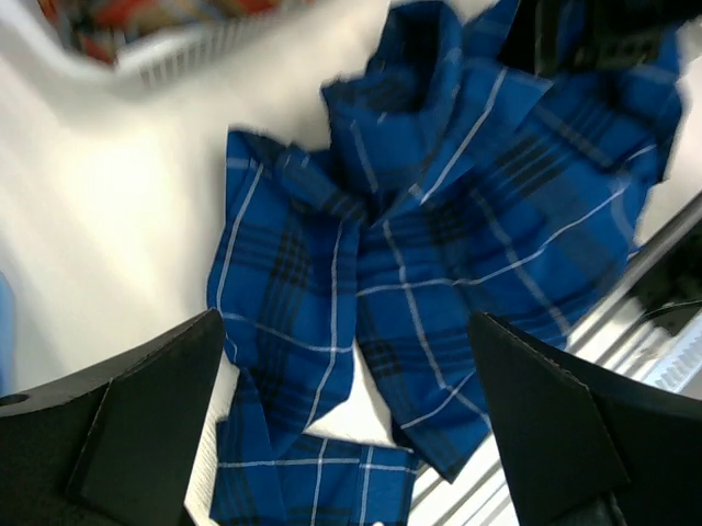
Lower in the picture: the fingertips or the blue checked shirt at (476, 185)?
The fingertips

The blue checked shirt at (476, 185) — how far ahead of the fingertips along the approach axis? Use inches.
7.8 in

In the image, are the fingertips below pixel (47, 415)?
No

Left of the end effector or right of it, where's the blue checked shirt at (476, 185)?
Right

